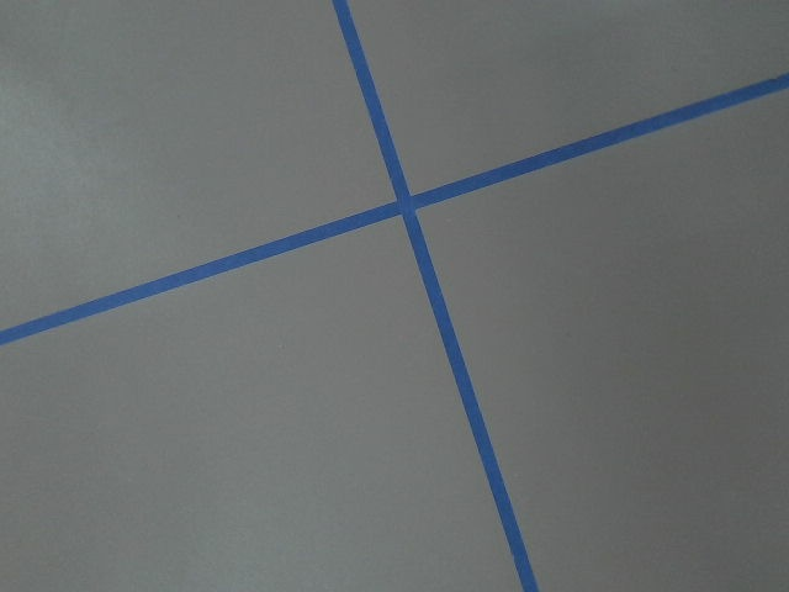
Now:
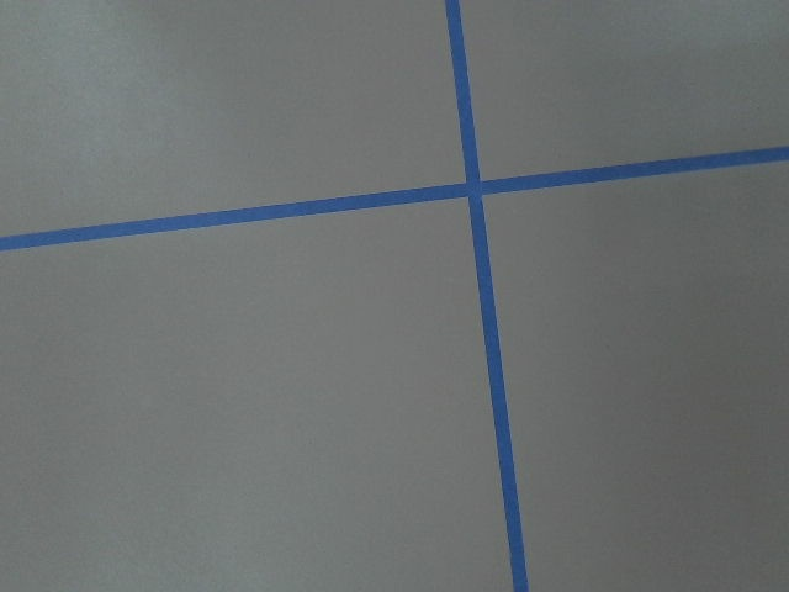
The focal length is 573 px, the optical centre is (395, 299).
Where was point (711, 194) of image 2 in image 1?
[641, 162]
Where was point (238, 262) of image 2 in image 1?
[190, 324]
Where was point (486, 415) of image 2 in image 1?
[462, 425]
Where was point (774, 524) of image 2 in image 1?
[765, 475]
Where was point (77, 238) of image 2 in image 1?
[28, 333]
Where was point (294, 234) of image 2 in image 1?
[239, 286]
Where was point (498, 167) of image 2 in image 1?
[425, 178]
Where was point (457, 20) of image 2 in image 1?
[356, 40]
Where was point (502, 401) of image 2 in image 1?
[475, 408]
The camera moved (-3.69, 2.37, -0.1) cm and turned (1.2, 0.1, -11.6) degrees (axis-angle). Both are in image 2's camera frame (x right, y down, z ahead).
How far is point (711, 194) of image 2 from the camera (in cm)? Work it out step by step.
In image 1: (641, 162)
Lens distortion: small
With the camera's turn undone = (641, 162) rotated by (-1.2, -0.1, 11.6) degrees = (660, 226)
Disparity in x = 660 - 711 = -51 px
Pixels from centre = 660 - 395 = 265 px
Depth = (focal length × move right - pixels from centre × move ahead) / disparity = (573 × (-3.69) - 265 × (-0.1)) / (-51) = (-2114.37 - (-26.5)) / (-51) = -2087.87 / (-51) = 40.9 cm
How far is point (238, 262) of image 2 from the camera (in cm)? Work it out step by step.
In image 1: (190, 324)
Lens distortion: small
With the camera's turn undone = (190, 324) rotated by (-1.2, -0.1, 11.6) degrees = (187, 294)
Disparity in x = 187 - 238 = -51 px
Pixels from centre = 187 - 395 = -208 px
Depth = (focal length × move right - pixels from centre × move ahead) / disparity = (573 × (-3.69) - (-208) × (-0.1)) / (-51) = (-2114.37 - 20.8) / (-51) = -2135.17 / (-51) = 41.9 cm
